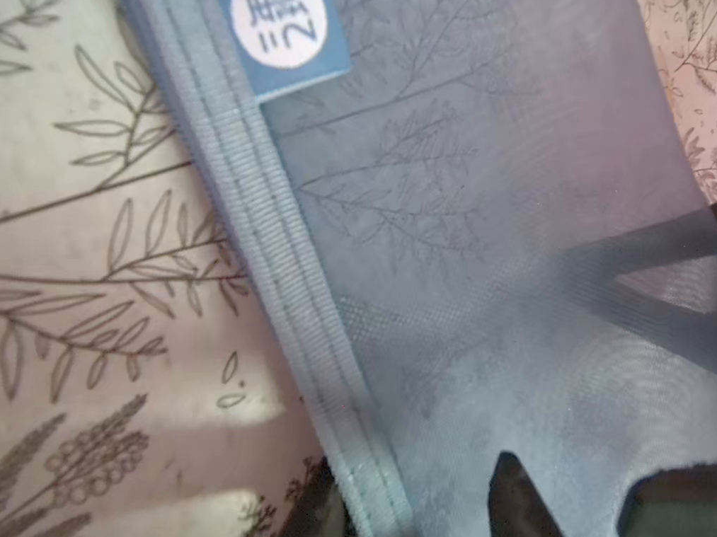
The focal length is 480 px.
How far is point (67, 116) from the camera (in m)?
0.070
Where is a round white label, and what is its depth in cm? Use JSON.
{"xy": [278, 9], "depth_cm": 8.5}
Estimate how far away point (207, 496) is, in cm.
8.1
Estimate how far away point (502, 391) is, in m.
0.123
